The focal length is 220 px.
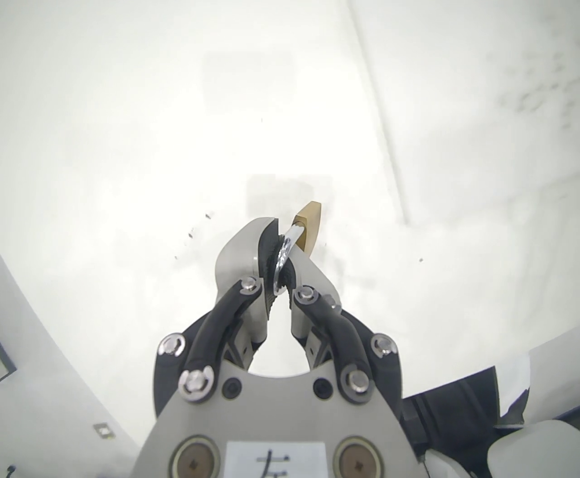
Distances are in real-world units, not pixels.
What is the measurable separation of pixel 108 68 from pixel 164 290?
19.1 cm

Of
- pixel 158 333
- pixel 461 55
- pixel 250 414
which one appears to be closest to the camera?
pixel 250 414

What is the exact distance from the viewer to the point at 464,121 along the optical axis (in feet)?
0.513

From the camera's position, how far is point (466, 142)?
6.32 inches

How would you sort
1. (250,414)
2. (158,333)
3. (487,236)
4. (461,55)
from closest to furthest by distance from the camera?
(250,414) < (461,55) < (487,236) < (158,333)

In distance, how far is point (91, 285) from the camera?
0.672 feet

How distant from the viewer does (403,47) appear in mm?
146

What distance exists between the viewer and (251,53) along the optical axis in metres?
0.152

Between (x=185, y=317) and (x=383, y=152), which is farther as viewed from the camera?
(x=185, y=317)

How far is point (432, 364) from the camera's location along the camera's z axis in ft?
0.717

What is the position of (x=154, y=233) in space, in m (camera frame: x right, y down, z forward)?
(-0.114, -0.005, 0.189)

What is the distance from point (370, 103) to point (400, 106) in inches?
0.89

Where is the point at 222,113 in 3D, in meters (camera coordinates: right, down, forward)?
(-0.046, -0.097, 0.163)

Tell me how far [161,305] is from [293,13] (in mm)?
266

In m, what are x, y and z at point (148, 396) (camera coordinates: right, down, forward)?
(-0.157, 0.183, 0.241)

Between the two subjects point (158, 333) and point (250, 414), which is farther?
point (158, 333)

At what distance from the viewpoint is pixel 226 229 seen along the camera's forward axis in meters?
0.187

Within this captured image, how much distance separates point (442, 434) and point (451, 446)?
4.0 centimetres

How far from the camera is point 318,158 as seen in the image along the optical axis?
169 millimetres

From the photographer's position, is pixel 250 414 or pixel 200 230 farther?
pixel 200 230

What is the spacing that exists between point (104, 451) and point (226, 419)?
1951 mm

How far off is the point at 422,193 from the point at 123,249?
265 mm

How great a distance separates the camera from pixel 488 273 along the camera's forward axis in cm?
19.0
